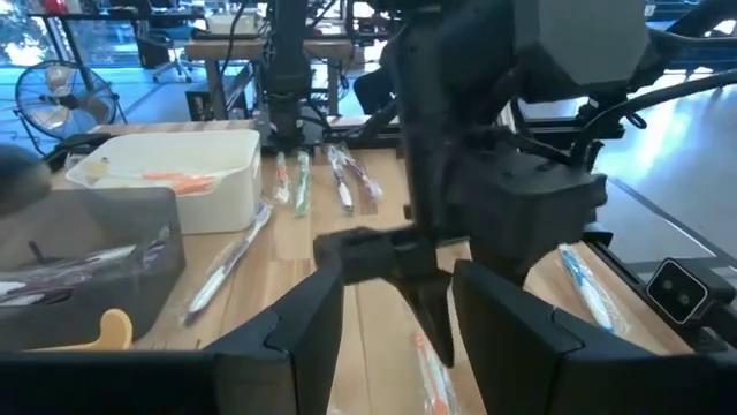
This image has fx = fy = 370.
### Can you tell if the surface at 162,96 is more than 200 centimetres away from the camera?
yes

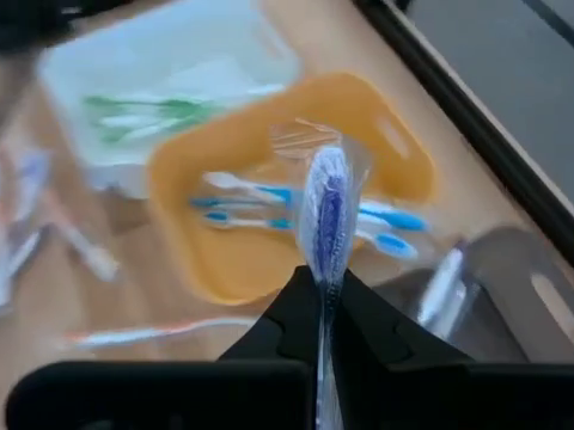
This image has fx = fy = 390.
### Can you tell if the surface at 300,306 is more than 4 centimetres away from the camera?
yes

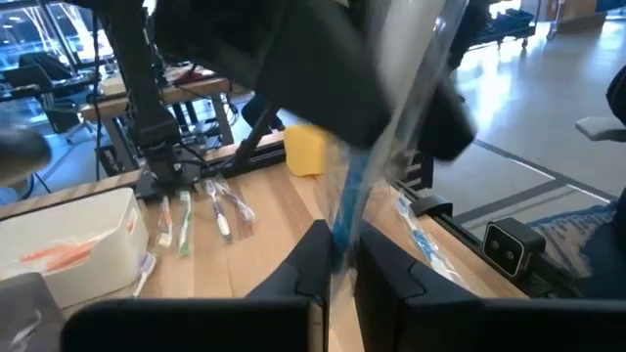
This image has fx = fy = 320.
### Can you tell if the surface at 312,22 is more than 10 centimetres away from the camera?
no

